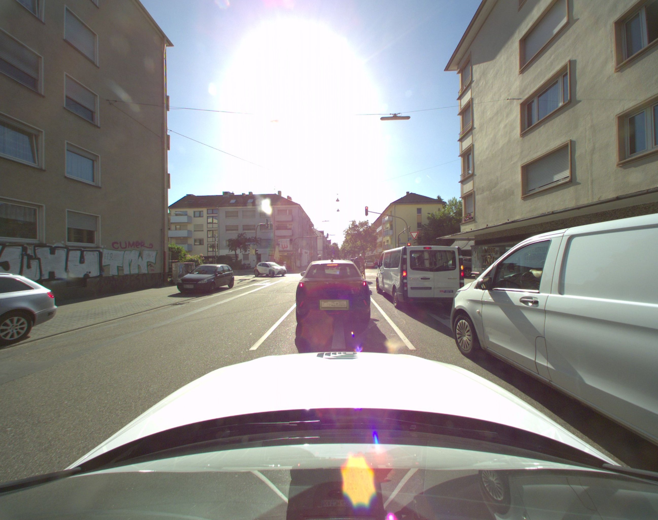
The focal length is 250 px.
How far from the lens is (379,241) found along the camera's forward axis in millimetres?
60897

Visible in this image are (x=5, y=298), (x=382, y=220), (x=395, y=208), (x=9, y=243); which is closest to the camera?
(x=5, y=298)

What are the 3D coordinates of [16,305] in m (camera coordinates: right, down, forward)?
(-6.51, 0.95, 5.05)

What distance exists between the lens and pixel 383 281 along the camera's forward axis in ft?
32.1

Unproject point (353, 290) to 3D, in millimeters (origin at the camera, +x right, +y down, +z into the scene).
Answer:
(448, 718, 5560)

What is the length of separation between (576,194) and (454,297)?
8021 mm

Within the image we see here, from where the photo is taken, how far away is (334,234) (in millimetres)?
40969

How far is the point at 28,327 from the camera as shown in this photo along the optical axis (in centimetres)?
518

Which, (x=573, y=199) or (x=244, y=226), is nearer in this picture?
(x=573, y=199)

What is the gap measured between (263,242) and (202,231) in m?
12.3

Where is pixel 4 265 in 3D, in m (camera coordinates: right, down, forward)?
(-10.75, 0.22, 8.04)

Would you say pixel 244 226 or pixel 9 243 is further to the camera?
pixel 244 226

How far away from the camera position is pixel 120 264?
12.4 metres

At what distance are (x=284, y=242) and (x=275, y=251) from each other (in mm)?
3657

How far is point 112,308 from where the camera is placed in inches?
331

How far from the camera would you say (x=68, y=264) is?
9.97m

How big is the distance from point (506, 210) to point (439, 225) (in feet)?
101

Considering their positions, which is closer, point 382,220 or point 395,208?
point 395,208

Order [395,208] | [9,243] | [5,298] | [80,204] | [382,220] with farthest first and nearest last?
1. [382,220]
2. [395,208]
3. [80,204]
4. [9,243]
5. [5,298]

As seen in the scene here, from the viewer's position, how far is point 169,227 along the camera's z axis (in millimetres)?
17305

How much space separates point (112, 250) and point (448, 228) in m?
39.4

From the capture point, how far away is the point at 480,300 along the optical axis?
11.5 feet

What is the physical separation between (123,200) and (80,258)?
3667 mm
